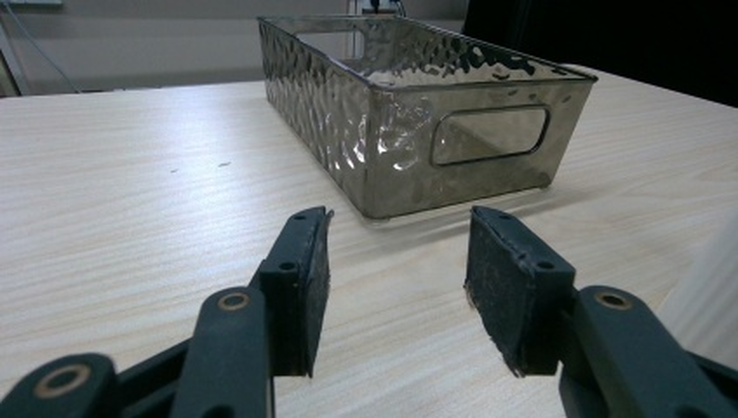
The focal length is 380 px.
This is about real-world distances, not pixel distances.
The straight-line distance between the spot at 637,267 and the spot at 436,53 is twenty-five centimetres.
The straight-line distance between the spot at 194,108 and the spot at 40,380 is thirty-five centimetres.
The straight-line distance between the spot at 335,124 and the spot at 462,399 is sixteen centimetres.
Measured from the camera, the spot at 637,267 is twenty-one centimetres away.
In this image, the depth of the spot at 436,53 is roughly thirty-six centimetres.
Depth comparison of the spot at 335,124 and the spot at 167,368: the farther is the spot at 335,124.
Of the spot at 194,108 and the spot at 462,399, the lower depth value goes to the spot at 462,399.
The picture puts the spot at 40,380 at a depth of five centimetres.
